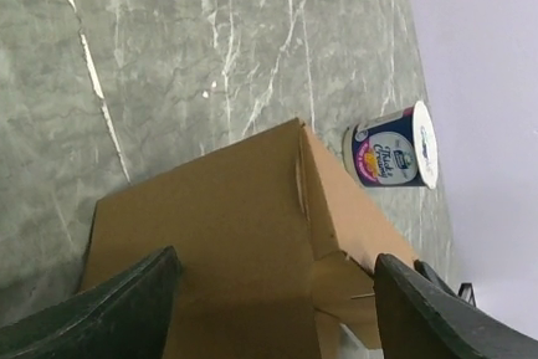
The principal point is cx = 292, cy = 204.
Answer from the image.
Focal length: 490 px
1. What translation, in inches, carries the fingertip point onto the yogurt cup? Express it along the camera axes: x right, y down, z forward.
(3.2, -2.3, 9.2)
